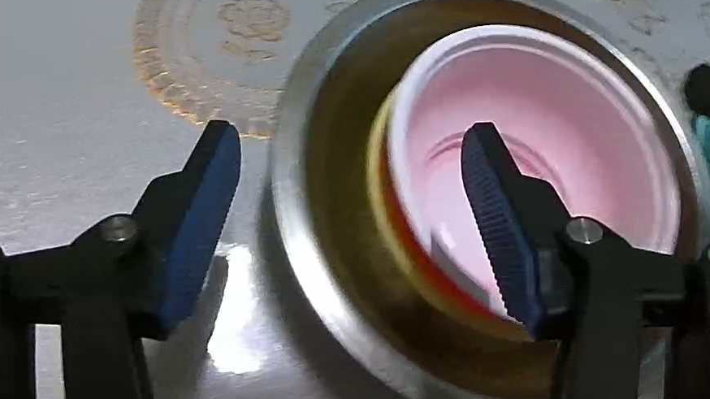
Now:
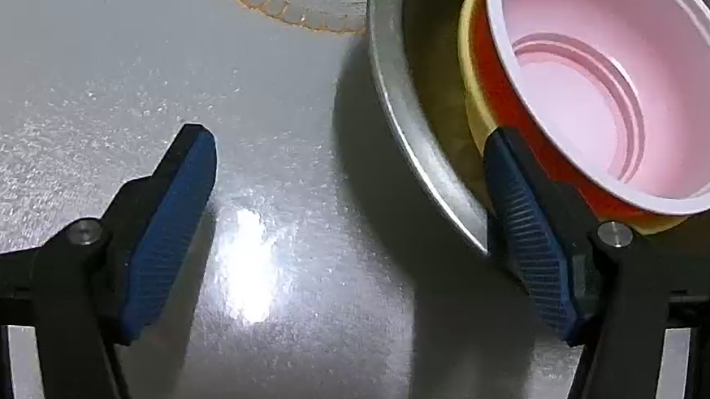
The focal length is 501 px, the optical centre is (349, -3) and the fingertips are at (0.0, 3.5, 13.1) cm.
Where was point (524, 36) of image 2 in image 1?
[446, 137]
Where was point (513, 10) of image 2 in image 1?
[434, 114]
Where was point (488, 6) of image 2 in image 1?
[392, 134]
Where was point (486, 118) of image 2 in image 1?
[389, 245]
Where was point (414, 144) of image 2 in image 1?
[314, 275]
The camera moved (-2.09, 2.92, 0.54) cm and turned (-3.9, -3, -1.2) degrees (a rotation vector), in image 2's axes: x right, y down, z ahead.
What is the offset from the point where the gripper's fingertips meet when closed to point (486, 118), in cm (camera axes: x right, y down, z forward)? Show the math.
Match in image 1: (389, 245)
Lens distortion: too large to triangulate
Depth by eye: about 13.0 cm
Right of the camera: about 3.7 cm
Down from the camera: about 3.3 cm
From the fingertips = (right, down, depth) - fingertips = (3.7, 3.3, 13.0) - (0.0, 3.5, 13.1) = (3.7, -0.2, -0.1) cm
If I closed now, would that point be between the fingertips? maybe
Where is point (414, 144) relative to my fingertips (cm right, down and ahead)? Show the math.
Match in image 1: (314, 275)
Lens distortion: too large to triangulate
Depth by eye: about 11.5 cm
Right of the camera: about 1.6 cm
Down from the camera: about 3.5 cm
From the fingertips = (right, down, depth) - fingertips = (1.6, 3.5, 11.5) - (0.0, 3.5, 13.1) = (1.6, 0.0, -1.6) cm
If I closed now, would that point be between the fingertips? yes
